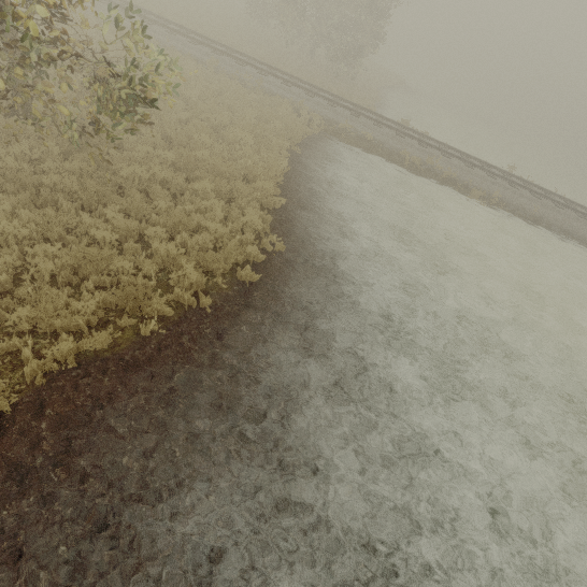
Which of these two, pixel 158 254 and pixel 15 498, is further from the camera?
pixel 158 254

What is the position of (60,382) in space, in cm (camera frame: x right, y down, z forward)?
(-345, 131, 514)

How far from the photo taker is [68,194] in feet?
25.8

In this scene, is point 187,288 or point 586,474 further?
point 586,474

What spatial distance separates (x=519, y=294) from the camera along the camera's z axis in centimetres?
1269

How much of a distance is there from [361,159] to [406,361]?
12.0 m

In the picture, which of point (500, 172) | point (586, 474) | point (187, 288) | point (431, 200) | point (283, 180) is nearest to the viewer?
point (187, 288)

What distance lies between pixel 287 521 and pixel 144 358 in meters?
3.35

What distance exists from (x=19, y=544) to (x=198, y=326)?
3701 mm

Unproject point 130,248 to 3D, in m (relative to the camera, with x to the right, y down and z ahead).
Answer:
(-3.41, -0.94, 7.20)

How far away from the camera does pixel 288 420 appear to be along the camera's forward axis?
19.6ft

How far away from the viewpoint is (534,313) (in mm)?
12003

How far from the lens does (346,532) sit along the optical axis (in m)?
5.10

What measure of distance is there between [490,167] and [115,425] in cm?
2328

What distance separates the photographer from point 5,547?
12.5 ft

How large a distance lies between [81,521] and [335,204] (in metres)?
10.8

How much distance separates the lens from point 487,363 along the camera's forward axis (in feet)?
29.6

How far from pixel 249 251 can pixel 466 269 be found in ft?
27.8

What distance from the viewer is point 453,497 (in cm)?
607

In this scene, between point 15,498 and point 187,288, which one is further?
point 187,288

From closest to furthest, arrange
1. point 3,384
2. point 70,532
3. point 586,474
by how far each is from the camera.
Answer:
1. point 70,532
2. point 3,384
3. point 586,474
